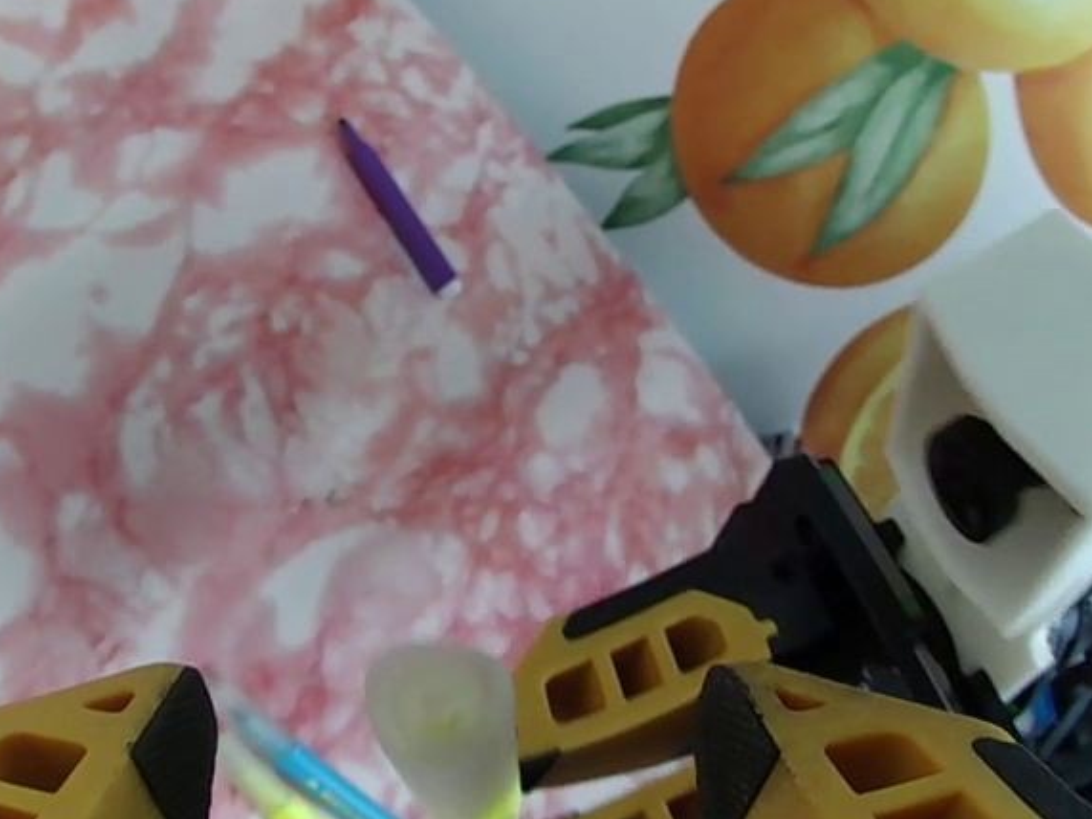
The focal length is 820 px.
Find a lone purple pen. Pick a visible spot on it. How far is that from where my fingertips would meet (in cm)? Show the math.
Where the fingertips would meet: pixel (474, 709), depth ≈ 9.0 cm
Lone purple pen: pixel (396, 207), depth ≈ 45.5 cm
Ahead = object depth − fingertip depth = 45.5 − 9.0 = 36.5 cm
Right of the fingertips ≈ -3.5 cm
Down from the fingertips ≈ -10.7 cm
Total distance = √(ahead² + right² + down²) = √(36.5² + (-3.5)² + (-10.7)²) = 38.2 cm
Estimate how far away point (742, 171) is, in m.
0.62
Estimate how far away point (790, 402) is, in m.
0.70
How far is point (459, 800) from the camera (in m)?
0.09
